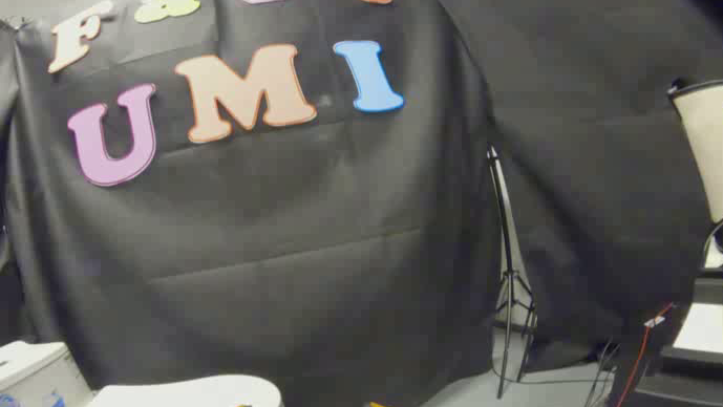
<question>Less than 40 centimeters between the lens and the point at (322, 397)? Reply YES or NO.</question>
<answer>NO</answer>
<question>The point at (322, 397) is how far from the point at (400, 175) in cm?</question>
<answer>Looks like 68.6 centimeters.</answer>
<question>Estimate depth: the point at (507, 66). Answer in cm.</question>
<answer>Roughly 94.6 centimeters.</answer>
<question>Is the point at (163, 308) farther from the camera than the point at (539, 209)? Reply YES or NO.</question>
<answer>NO</answer>
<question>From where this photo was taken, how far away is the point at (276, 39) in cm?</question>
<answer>90.0 centimeters, roughly.</answer>
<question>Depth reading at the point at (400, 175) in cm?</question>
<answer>87.1 centimeters.</answer>
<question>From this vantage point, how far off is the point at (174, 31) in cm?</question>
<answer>About 82.3 centimeters from the camera.</answer>
